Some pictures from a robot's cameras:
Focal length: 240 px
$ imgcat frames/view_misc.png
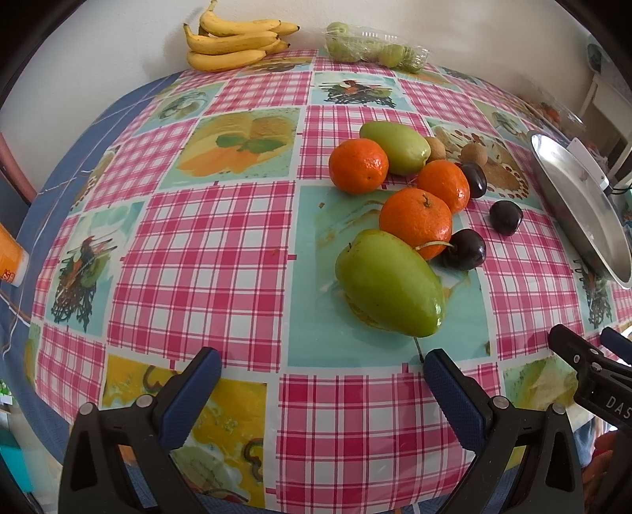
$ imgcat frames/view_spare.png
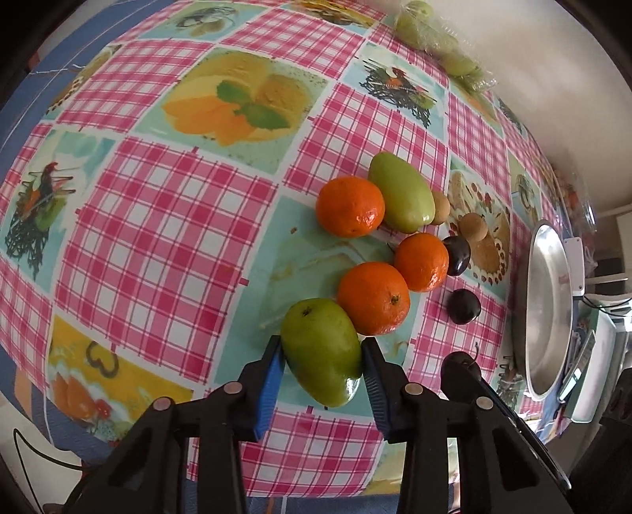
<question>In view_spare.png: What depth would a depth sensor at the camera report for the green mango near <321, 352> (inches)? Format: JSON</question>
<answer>{"result_in": 3.9}</answer>
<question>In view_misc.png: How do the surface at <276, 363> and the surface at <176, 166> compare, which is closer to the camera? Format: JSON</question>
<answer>{"result": "surface at <276, 363>"}</answer>
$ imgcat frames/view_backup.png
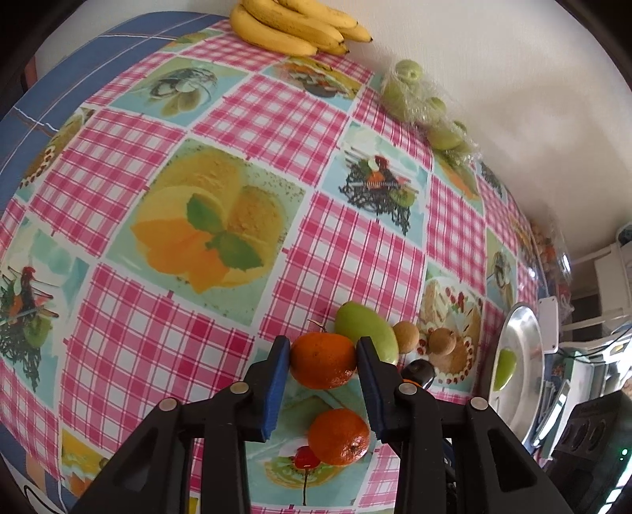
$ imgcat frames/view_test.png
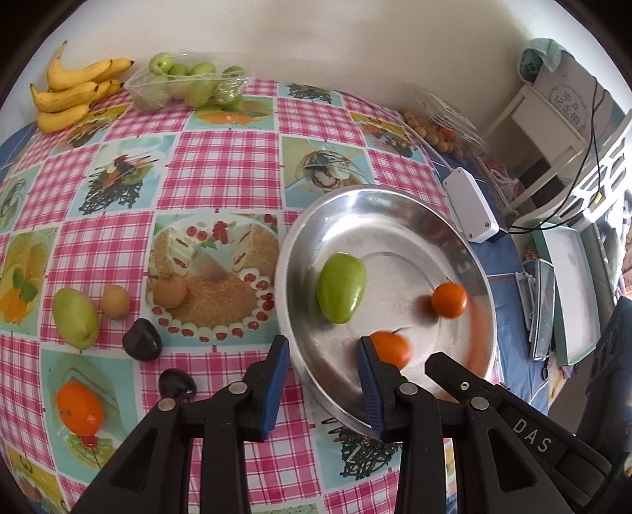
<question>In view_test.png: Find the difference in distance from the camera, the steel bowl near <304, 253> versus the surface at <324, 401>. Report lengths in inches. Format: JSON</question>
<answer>{"result_in": 2.2}</answer>
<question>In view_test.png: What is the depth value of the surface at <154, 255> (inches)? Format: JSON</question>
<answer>{"result_in": 6.5}</answer>
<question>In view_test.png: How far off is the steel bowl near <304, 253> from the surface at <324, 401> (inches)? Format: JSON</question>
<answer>{"result_in": 4.4}</answer>
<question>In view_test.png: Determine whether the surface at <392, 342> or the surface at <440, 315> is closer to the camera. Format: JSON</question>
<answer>{"result": "surface at <392, 342>"}</answer>
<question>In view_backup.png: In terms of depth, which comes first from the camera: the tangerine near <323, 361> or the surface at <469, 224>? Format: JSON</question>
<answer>{"result": "tangerine near <323, 361>"}</answer>
